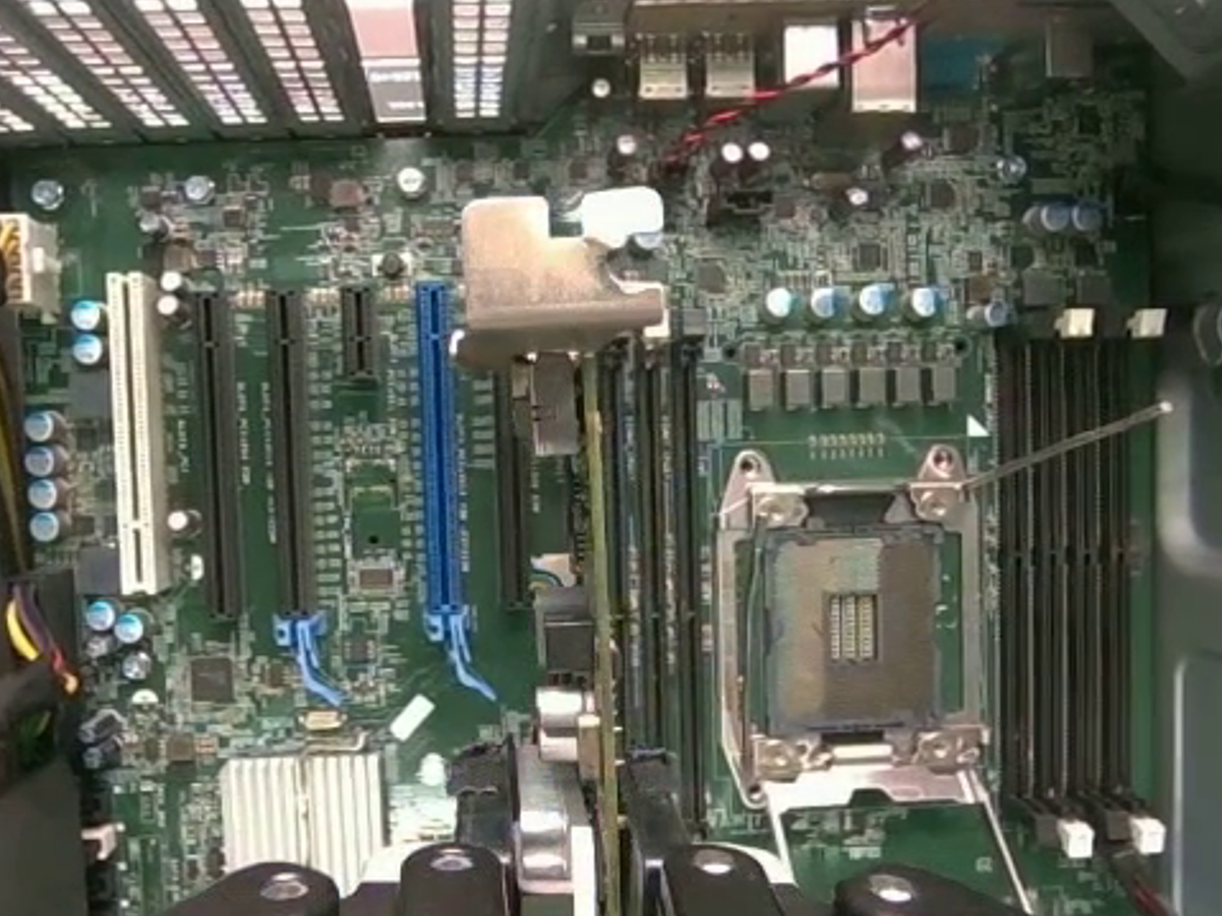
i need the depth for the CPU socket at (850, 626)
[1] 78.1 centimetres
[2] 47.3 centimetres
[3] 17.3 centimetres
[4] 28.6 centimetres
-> [4]
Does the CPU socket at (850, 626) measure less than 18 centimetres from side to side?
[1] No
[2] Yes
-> [2]
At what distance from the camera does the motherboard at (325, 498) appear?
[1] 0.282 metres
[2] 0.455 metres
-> [1]
